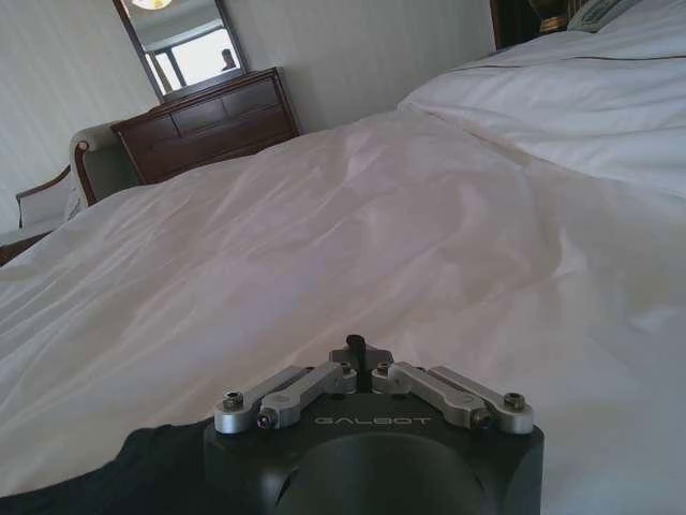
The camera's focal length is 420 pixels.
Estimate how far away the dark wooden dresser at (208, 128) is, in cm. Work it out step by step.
Real size ≈ 108.9 cm
Edge pixels: (129, 156), (287, 101)
Size in the image = √((287 - 129)² + (156 - 101)²) = 167 px
Distance = focal length · real size / size in the image = 420 · 108.9 / 167 = 273.9 cm
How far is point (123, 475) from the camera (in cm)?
26.2
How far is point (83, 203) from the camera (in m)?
2.599
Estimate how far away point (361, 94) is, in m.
3.045
